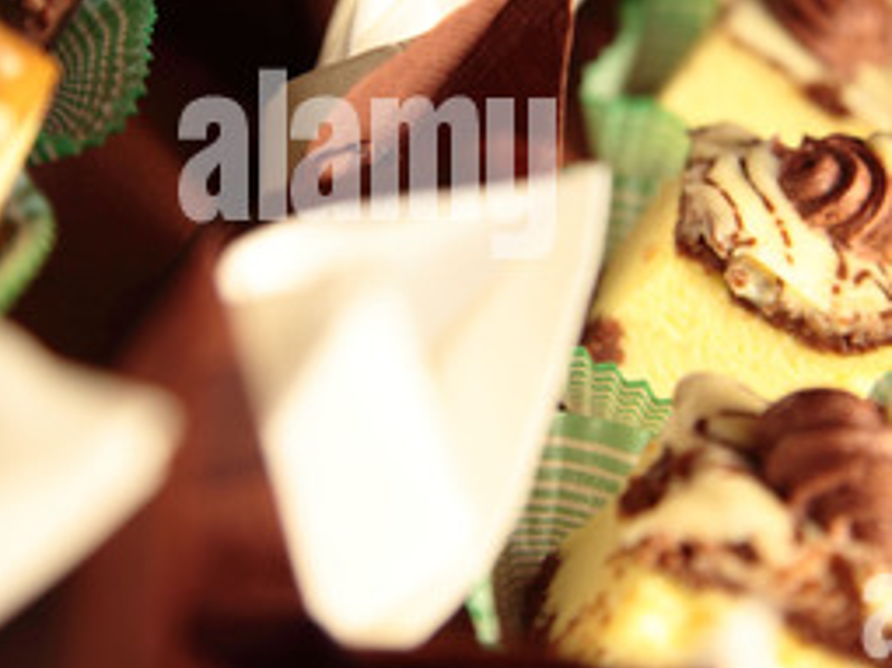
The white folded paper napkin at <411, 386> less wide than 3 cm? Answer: No.
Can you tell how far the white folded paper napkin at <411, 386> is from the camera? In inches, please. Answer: 10.5
